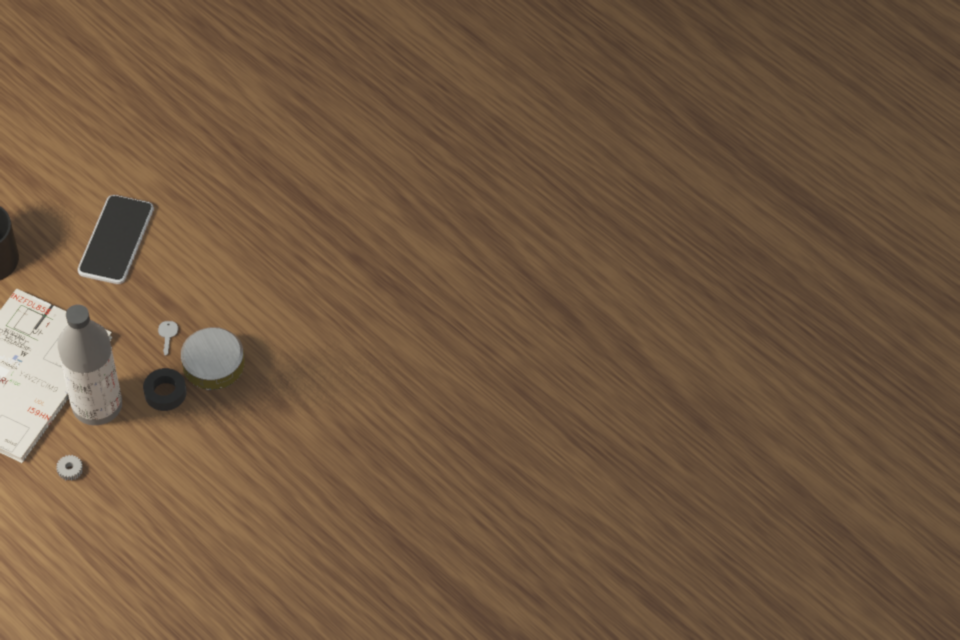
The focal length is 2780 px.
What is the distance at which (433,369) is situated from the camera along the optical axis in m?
3.801

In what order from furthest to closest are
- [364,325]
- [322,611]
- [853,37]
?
1. [853,37]
2. [364,325]
3. [322,611]

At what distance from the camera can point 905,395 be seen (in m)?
3.776

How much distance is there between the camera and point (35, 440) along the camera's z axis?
3.735m

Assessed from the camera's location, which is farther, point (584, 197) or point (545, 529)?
point (584, 197)

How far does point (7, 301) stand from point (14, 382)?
13.6 cm

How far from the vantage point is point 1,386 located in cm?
377.2

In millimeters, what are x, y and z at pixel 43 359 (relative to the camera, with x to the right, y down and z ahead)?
(-597, 54, 3796)

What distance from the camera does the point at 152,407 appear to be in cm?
376.7

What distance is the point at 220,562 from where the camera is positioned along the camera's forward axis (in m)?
3.635

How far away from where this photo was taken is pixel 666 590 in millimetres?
3611

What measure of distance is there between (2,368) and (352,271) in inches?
19.79

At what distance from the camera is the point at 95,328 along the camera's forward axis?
362.0 cm

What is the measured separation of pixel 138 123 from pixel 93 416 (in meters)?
0.516

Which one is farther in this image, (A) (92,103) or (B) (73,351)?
(A) (92,103)

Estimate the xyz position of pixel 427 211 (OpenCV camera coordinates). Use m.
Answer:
(-0.075, -0.154, 3.950)

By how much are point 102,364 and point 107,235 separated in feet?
1.069
